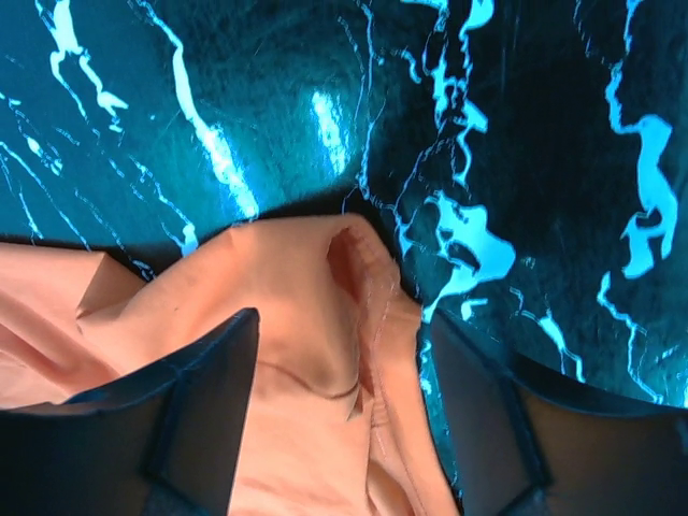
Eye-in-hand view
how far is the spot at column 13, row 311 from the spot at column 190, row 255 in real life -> about 0.178 m
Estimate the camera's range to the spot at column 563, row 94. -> about 0.114 m
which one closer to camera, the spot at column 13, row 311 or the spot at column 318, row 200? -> the spot at column 318, row 200
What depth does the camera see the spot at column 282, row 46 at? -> about 0.130 m
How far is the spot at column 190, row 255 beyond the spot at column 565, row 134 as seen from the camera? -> about 0.060 m
